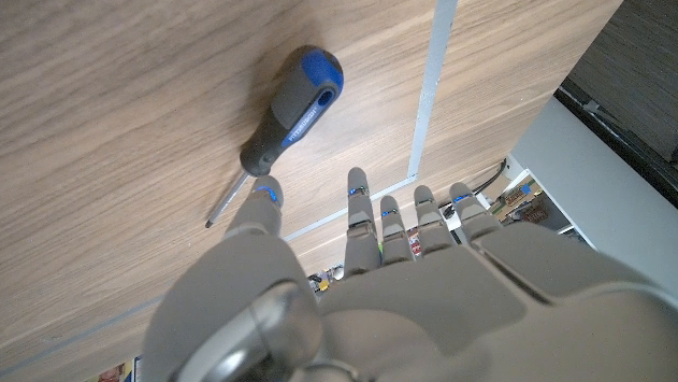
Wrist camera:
Prompt: how far past the point at (358, 67) is the point at (601, 81), depth-wise
Give it in mm. Leave out the unit.
Response: 1080

Prompt: Tell me the distance between the camera and the point at (224, 228). Give it in mm. Leave out the unit.
Response: 301

Prompt: Depth reading at the point at (406, 130)? Give it in mm. Leave out the unit.
Response: 287

Prompt: What is the depth value of the point at (58, 291)? Give it in mm. Leave out the unit.
Response: 272

Prompt: Please compare the point at (344, 244) and the point at (519, 52) and say which is nearer to the camera.
Response: point at (519, 52)

Prompt: Based on this photo, what's the distance between the point at (601, 81) and the point at (58, 291)? Give it in mm. Leave out the unit.
Response: 2073

